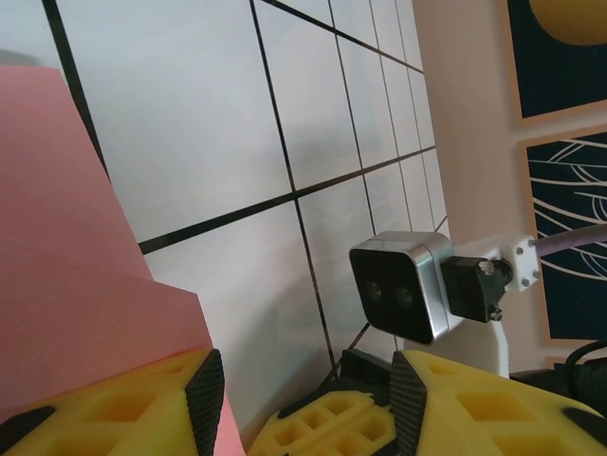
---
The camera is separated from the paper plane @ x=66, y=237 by 82 mm.
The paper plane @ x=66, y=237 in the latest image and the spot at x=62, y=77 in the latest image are 42 mm apart.
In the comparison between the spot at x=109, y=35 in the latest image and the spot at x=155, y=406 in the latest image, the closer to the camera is the spot at x=155, y=406 in the latest image.
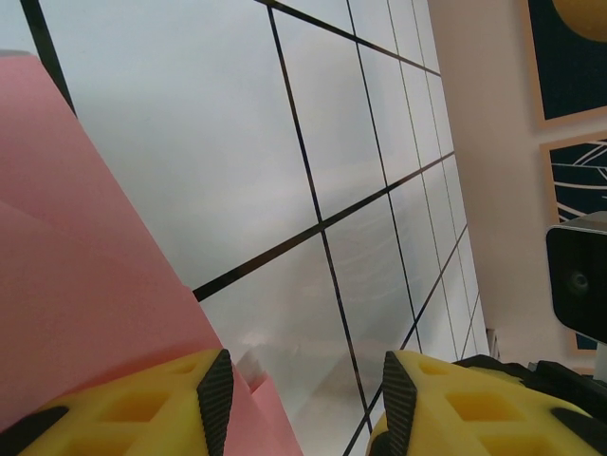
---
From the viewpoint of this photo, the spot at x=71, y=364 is 72 mm away.
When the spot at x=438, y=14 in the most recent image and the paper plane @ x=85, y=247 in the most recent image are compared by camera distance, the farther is the spot at x=438, y=14 in the most recent image.
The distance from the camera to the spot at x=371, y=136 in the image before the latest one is 303 mm.
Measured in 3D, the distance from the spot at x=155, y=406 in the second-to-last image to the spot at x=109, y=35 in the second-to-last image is 107 mm.
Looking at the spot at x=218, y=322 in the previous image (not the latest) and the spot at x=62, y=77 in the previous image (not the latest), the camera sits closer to the spot at x=62, y=77 in the previous image (not the latest).
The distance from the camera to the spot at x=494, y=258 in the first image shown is 146 mm.
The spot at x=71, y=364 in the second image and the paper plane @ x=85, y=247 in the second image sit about 23 mm from each other.
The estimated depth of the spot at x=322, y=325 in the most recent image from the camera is 166 mm.
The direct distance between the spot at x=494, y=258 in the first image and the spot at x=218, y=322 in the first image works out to 109 mm.
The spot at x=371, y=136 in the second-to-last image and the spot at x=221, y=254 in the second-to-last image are 200 mm apart.
